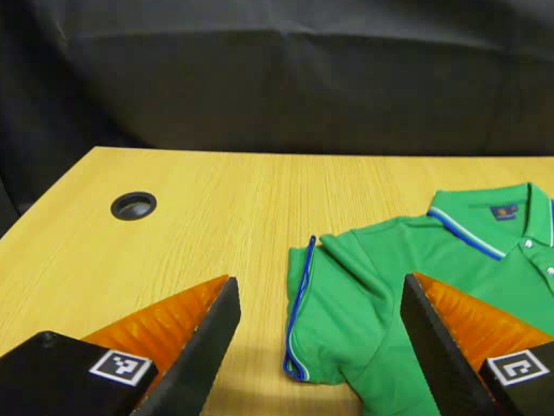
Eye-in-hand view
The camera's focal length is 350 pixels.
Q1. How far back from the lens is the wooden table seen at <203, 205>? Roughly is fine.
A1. Maybe 37 cm.

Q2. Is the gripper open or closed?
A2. Open

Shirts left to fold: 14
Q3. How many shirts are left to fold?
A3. There are 14 shirts left to fold.

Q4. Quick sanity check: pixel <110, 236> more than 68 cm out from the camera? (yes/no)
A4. No.

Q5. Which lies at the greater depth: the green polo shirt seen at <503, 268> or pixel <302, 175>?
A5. It would be pixel <302, 175>.

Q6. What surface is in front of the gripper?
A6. A light wooden table

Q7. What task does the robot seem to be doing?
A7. Folding a shirt

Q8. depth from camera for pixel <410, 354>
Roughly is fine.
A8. Somewhere near 20 cm.

